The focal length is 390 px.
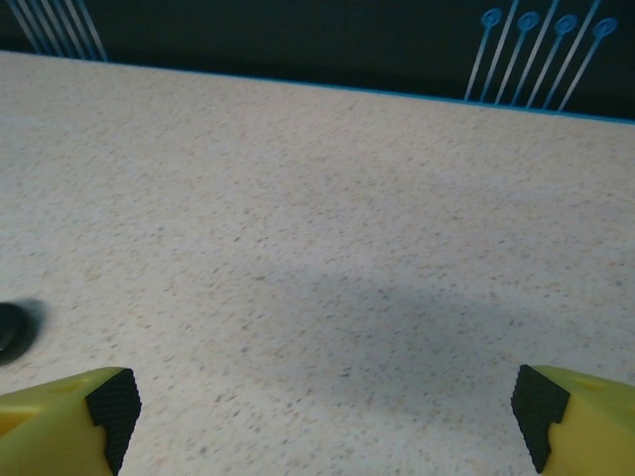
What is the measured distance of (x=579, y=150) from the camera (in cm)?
40.6

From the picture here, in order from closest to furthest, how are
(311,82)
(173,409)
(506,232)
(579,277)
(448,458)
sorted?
(448,458) → (173,409) → (579,277) → (506,232) → (311,82)

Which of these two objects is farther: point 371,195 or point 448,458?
point 371,195

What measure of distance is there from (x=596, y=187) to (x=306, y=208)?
28.2 centimetres

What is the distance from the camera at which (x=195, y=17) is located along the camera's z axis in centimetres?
48.0

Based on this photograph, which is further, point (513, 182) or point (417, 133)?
point (417, 133)

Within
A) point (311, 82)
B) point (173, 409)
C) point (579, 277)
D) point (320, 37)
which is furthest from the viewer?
point (311, 82)

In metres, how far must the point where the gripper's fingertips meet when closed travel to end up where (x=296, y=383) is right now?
0.184

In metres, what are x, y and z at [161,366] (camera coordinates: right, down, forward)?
(-0.112, 0.088, 0.274)

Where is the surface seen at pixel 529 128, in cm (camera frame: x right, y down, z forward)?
(23.4, -12.7, 42.9)

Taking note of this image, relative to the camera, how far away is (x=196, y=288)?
0.312 m

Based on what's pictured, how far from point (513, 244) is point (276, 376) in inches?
8.91

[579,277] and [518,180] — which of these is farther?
[518,180]

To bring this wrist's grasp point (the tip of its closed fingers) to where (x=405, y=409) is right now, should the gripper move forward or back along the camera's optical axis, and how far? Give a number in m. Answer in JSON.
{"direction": "forward", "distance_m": 0.161}

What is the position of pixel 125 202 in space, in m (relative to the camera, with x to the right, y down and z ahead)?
(-0.185, -0.038, 0.370)

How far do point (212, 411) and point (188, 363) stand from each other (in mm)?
39

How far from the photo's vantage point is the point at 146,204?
368 mm

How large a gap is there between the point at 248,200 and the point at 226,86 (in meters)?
0.203

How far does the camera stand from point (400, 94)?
0.482m

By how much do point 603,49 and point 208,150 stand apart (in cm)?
43.1

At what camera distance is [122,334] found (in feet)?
0.946

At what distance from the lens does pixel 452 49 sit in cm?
44.1

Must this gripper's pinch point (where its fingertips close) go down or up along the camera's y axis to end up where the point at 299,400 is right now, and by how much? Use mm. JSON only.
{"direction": "down", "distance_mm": 71}

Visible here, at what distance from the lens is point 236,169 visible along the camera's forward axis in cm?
39.6

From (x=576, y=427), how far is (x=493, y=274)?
261 mm

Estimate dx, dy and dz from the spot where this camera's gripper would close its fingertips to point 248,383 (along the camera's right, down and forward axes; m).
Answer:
(-0.050, 0.062, 0.173)

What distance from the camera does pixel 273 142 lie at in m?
0.420
